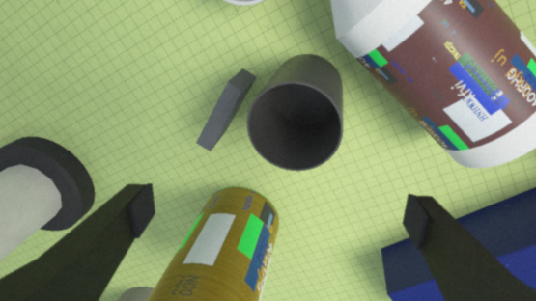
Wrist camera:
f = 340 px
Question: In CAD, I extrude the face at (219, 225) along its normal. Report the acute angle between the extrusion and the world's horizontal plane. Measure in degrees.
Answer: around 0 deg

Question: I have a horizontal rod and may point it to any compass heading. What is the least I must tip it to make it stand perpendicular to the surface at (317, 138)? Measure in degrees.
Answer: around 0 deg

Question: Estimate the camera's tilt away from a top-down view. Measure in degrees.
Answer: around 29 deg

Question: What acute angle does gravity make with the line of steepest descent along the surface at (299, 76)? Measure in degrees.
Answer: around 0 deg

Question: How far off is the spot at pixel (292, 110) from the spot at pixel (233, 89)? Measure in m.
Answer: around 0.05 m

